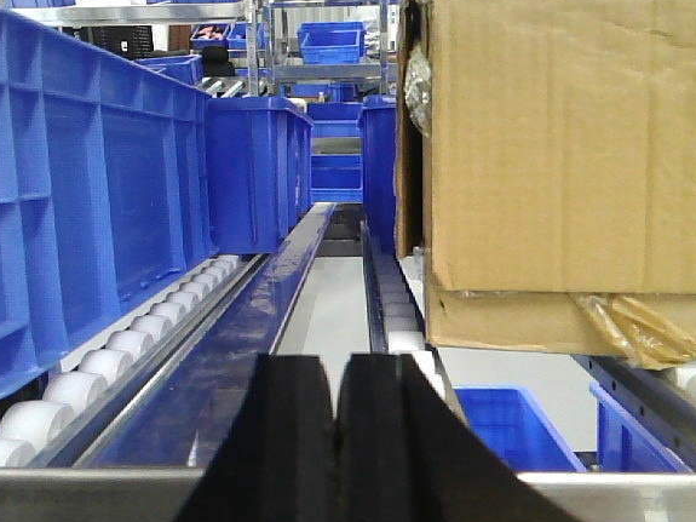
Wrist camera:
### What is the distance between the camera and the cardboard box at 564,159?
31.5 centimeters.

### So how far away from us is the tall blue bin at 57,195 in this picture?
29.9 centimeters.

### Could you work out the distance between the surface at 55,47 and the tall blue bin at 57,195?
7.2 centimeters.

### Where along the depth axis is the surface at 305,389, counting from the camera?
9.8 centimeters.

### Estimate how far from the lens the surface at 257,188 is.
62.9 centimeters.

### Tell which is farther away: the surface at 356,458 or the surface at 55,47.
The surface at 55,47.

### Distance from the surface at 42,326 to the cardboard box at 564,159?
27.2 centimeters.

